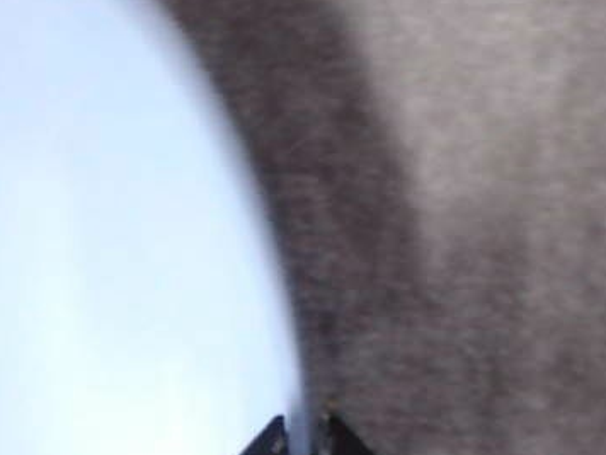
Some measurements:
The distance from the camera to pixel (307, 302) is 5.6 in.
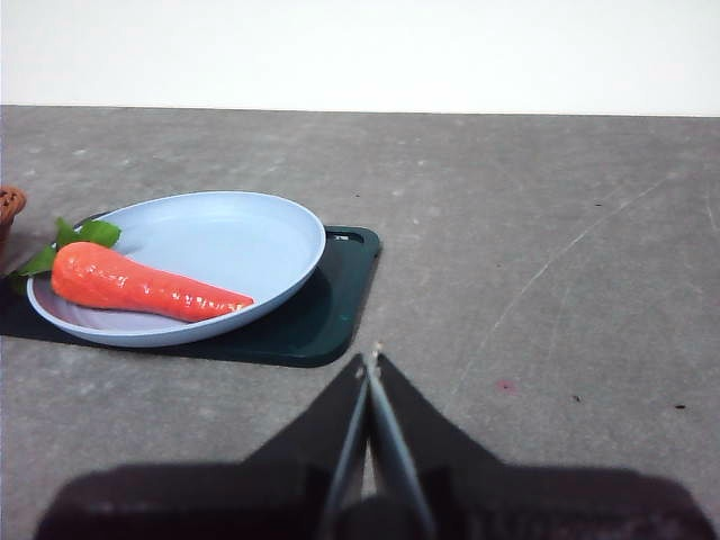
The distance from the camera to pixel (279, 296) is 12.2 in.
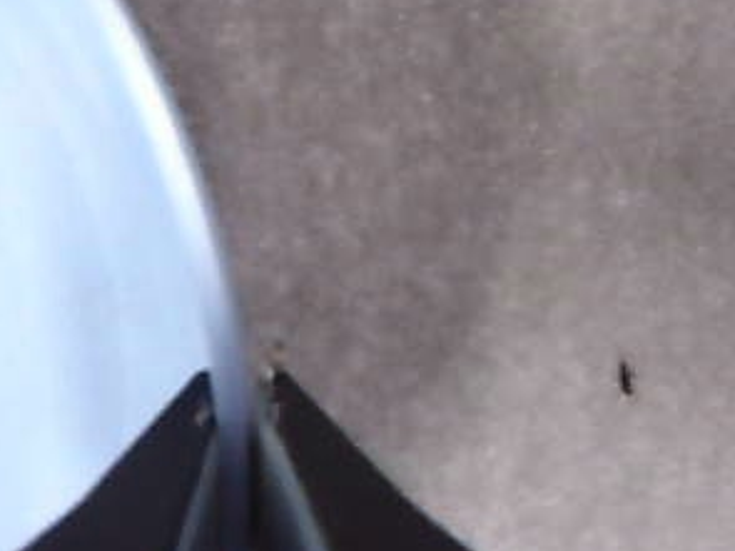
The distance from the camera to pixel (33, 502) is 6.3 in.
